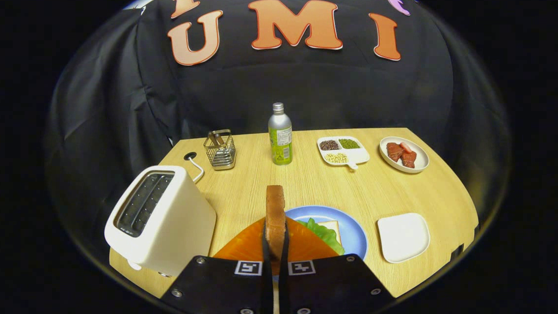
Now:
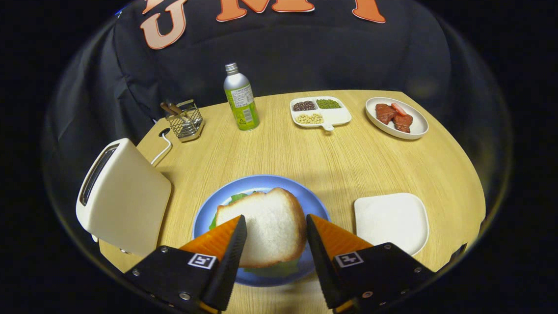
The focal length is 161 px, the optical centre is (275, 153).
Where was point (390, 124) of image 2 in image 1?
[399, 161]
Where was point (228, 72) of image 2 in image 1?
[275, 112]
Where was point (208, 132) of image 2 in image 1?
[242, 163]
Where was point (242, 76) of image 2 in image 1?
[286, 118]
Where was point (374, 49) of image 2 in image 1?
[387, 90]
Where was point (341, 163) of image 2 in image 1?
[365, 195]
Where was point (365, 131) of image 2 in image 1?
[379, 168]
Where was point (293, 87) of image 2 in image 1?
[315, 124]
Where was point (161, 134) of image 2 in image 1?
[187, 158]
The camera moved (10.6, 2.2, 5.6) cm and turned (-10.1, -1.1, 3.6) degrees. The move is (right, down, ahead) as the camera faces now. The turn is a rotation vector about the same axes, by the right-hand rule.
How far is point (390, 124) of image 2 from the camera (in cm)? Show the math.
Match in image 1: (399, 161)
Lens distortion: too large to triangulate
Estimated depth ≈ 36.3 cm
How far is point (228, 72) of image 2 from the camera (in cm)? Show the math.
Match in image 1: (275, 112)
Lens distortion: too large to triangulate
Estimated depth ≈ 31.7 cm
